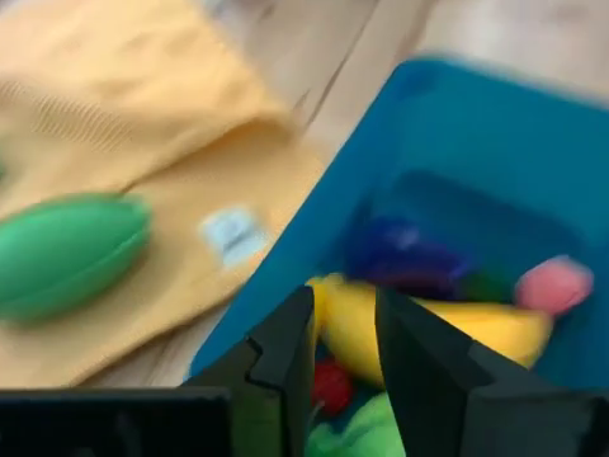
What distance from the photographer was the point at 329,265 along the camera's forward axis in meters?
0.194

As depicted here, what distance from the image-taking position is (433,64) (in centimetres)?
19.0

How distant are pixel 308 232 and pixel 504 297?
3.66 inches

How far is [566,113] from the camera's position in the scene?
0.575ft

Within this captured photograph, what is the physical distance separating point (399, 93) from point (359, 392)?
0.139 meters

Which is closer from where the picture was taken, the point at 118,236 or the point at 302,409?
the point at 302,409

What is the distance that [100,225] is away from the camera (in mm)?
198

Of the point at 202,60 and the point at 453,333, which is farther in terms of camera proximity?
the point at 202,60

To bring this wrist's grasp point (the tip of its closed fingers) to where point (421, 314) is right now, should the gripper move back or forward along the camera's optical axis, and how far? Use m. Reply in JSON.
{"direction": "back", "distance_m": 0.024}

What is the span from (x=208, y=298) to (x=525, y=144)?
170mm

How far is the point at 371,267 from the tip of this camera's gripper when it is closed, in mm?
78

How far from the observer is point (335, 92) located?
0.928ft

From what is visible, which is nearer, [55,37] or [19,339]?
[19,339]

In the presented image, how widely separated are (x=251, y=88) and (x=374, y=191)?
0.122 meters

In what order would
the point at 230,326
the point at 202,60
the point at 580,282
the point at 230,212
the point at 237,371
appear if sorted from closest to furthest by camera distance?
the point at 237,371, the point at 230,326, the point at 580,282, the point at 230,212, the point at 202,60

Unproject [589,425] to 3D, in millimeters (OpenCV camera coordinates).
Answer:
(25, 17, 35)

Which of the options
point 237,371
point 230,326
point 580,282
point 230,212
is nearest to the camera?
point 237,371

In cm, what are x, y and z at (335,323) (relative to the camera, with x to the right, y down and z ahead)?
(1.3, 3.8, 16.6)

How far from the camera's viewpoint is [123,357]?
0.643 feet

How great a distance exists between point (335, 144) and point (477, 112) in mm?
88

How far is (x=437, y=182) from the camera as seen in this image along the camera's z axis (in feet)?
0.772

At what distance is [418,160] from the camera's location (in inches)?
9.35

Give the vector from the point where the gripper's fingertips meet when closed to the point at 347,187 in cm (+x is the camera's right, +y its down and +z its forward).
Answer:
(0.8, -3.9, 7.7)

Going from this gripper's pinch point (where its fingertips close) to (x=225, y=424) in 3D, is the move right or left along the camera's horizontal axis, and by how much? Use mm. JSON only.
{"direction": "left", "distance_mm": 18}

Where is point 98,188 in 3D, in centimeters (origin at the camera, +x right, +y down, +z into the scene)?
(-12.1, -2.4, 24.3)

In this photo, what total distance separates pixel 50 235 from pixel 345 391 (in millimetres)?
149

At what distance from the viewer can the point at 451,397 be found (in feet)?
0.197
